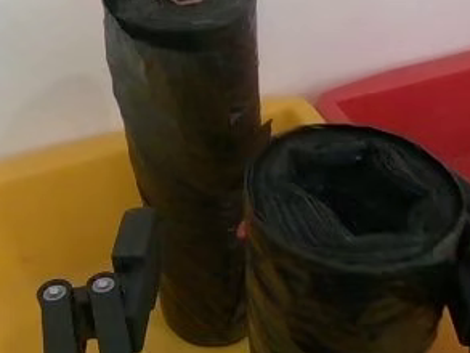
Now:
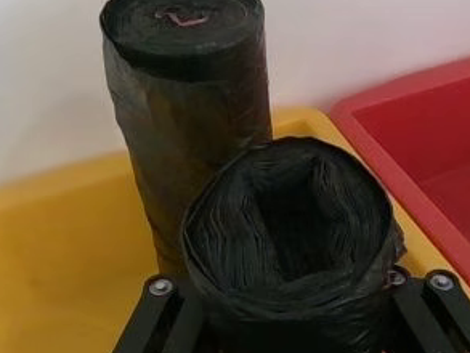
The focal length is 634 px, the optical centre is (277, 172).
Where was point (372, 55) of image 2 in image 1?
[358, 49]
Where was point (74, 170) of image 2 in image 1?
[67, 150]
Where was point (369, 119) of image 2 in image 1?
[353, 109]
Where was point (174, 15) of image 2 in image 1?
out of view
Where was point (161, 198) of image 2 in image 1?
[154, 169]
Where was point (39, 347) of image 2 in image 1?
[27, 322]
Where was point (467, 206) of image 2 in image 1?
hidden
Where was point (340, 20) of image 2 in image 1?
[328, 13]
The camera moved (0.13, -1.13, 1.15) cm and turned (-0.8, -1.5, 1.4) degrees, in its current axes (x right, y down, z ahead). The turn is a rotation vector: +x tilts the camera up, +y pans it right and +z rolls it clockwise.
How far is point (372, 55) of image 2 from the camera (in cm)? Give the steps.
In image 1: (358, 49)
Lens distortion: small
Corrected for the turn = (358, 49) rotated by (0.8, 1.5, -1.4) degrees = (372, 37)
Shift in y = 37 - 55 = -18 px
Pixels from centre = 37 - 172 = -135 px
Depth = (focal length * move down - pixels from centre * move ahead) / shift = (634 * (-1.13) - (-135) * 1.15) / (-18) = (-716.42 - (-155.25)) / (-18) = -561.17 / (-18) = 31.2 cm
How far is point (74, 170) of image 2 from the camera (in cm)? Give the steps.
In image 1: (67, 150)
Lens distortion: small
Corrected for the turn = (67, 150) rotated by (0.8, 1.5, -1.4) degrees = (85, 146)
Shift in y = 146 - 170 = -24 px
Pixels from centre = 146 - 172 = -26 px
Depth = (focal length * move down - pixels from centre * move ahead) / shift = (634 * (-1.13) - (-26) * 1.15) / (-24) = (-716.42 - (-29.9)) / (-24) = -686.52 / (-24) = 28.6 cm
